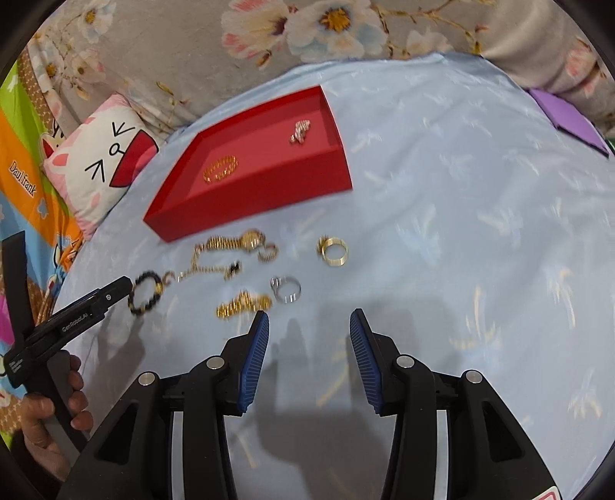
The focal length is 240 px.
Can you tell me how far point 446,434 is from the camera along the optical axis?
0.295 feet

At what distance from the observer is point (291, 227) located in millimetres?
215

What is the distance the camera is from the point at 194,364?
0.165m

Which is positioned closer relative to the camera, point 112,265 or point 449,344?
point 449,344

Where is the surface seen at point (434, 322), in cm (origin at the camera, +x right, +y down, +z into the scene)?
(7.9, 4.0, 13.1)

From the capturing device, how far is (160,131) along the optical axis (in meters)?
0.586

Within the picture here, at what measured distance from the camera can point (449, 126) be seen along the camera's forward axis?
238 mm

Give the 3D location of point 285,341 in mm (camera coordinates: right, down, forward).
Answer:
(-16, 57, 156)

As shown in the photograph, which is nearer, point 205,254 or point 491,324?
point 491,324

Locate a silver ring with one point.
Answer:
(286,289)

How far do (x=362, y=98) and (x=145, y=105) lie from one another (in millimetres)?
642

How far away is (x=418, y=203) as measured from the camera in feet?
0.612

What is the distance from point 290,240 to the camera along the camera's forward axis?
0.207 metres

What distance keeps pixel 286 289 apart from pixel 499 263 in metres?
0.164

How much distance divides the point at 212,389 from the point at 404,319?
0.391ft

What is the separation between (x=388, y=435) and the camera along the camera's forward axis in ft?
0.334

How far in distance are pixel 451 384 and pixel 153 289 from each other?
0.286 meters

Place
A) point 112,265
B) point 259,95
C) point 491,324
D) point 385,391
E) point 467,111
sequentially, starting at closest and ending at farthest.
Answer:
1. point 385,391
2. point 491,324
3. point 467,111
4. point 112,265
5. point 259,95
